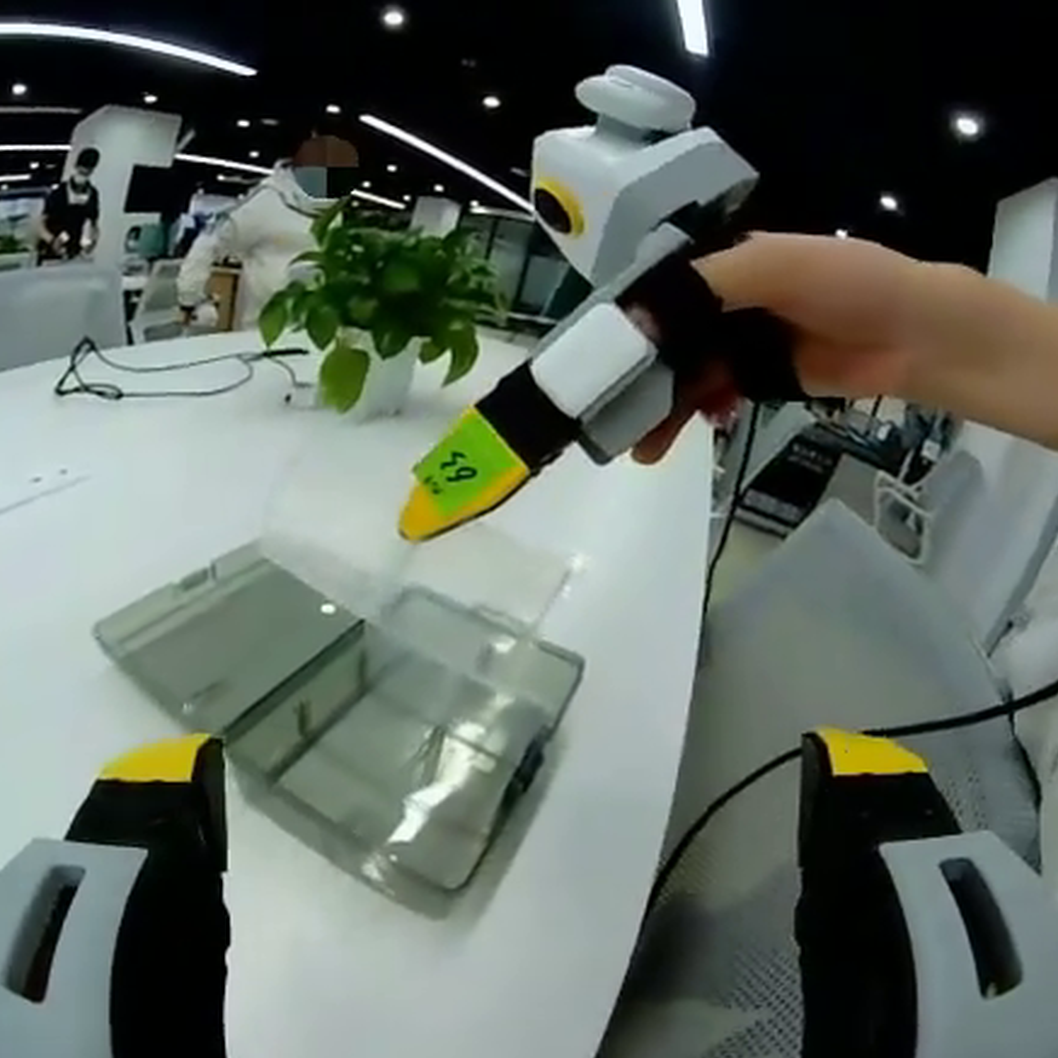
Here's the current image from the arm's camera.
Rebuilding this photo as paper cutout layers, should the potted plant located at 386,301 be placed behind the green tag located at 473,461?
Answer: yes
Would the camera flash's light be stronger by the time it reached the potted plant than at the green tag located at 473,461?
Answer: no
